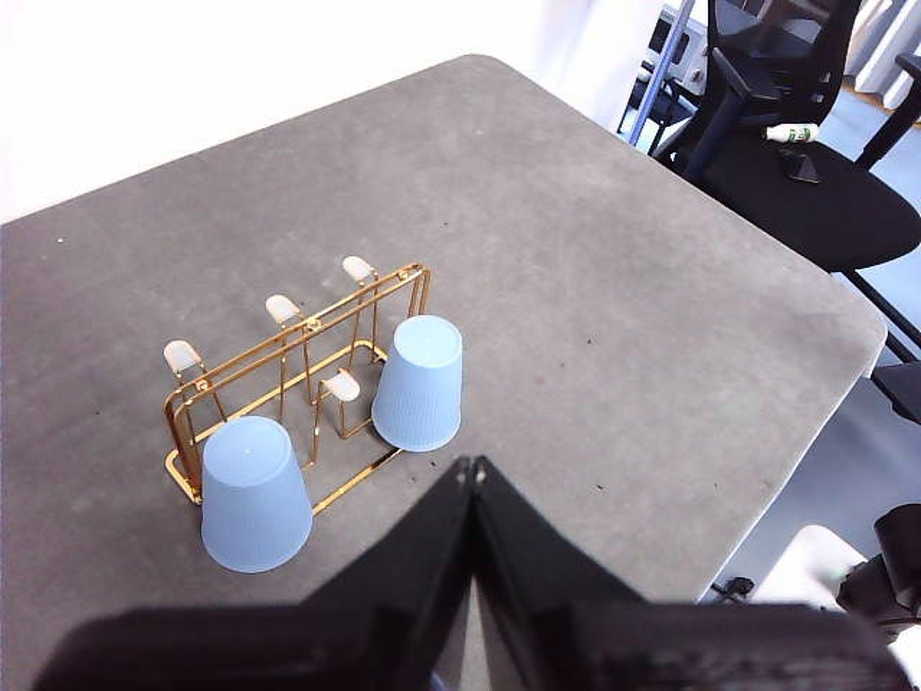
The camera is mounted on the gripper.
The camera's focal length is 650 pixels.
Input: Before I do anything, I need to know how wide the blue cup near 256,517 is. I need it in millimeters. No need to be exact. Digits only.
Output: 74
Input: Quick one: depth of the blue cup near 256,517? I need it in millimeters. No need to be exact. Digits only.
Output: 459
